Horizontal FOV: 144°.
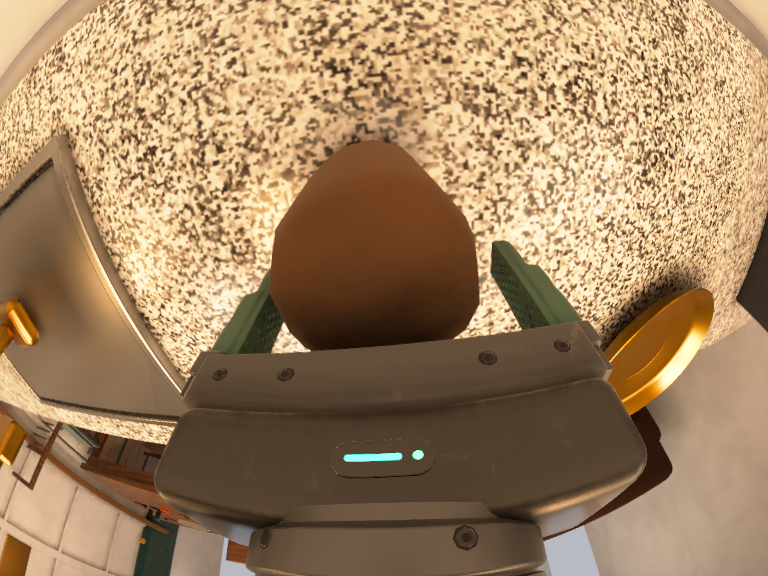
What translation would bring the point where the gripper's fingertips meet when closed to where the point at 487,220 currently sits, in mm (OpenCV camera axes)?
(94, -52, 107)

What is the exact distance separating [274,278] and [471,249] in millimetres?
72

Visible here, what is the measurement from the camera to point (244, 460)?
0.167ft

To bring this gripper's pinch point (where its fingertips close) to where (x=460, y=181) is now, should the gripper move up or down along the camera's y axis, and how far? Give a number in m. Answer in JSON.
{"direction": "up", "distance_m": 0.082}

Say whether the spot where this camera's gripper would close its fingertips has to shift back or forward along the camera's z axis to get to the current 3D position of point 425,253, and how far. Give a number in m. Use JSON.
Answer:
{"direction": "back", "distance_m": 0.071}

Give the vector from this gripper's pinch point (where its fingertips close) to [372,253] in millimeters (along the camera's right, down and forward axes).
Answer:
(-7, 1, -73)

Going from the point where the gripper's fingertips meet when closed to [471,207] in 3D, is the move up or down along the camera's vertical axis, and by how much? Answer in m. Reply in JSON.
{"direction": "up", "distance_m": 0.062}

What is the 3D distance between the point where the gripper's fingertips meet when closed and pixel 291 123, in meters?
0.15

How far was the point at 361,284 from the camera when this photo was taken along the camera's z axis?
3.62 inches

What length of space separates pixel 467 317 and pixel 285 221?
8.0 centimetres

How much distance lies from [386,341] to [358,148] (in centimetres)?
11.9

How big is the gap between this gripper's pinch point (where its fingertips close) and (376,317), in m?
0.07

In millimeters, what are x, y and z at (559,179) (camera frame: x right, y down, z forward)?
(170, -105, 249)

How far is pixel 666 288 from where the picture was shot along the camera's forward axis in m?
0.34

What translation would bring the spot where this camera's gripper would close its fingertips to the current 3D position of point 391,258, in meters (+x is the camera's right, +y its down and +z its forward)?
(-0.001, 0.002, -0.072)

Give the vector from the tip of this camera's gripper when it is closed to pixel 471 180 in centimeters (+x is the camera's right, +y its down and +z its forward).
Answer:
(7.3, -8.3, 8.5)

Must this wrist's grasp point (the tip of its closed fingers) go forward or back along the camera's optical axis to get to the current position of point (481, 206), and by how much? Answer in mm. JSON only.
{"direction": "forward", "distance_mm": 99}

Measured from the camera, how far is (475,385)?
0.207 ft

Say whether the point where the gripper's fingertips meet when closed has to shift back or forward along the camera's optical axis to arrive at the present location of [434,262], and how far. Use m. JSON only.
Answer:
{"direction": "back", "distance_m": 0.069}

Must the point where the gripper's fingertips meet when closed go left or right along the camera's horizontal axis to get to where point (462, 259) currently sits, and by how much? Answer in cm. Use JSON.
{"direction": "right", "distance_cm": 2.4}
